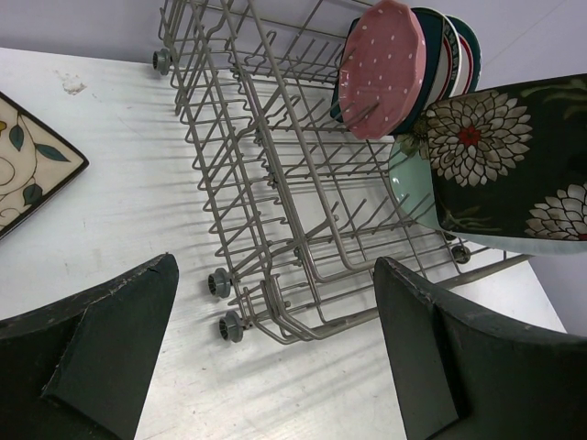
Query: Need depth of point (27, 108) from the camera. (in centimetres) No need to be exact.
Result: 42 cm.
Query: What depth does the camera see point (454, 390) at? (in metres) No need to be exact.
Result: 0.08 m.
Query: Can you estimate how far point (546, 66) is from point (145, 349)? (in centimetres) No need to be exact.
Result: 97 cm.
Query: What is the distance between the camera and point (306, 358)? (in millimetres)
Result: 457 mm.
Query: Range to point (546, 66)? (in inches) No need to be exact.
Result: 30 in.
